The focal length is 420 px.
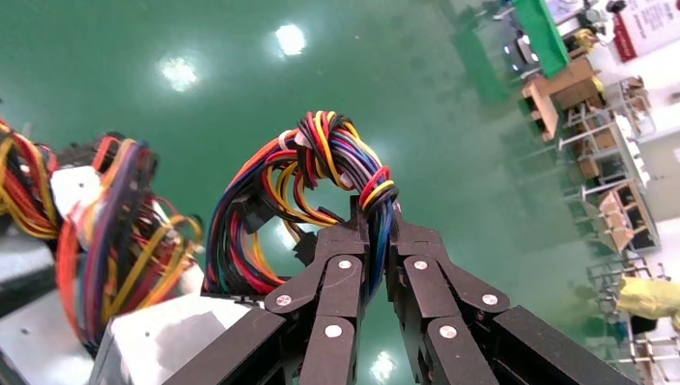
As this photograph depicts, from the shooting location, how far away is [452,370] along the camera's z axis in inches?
3.03

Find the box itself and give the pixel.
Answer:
(161, 343)

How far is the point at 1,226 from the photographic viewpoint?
0.275m

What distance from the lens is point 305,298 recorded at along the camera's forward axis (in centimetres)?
10.2

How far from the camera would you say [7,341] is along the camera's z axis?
0.859 ft

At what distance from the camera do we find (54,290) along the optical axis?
0.302 metres

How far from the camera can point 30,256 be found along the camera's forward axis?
28.2 centimetres
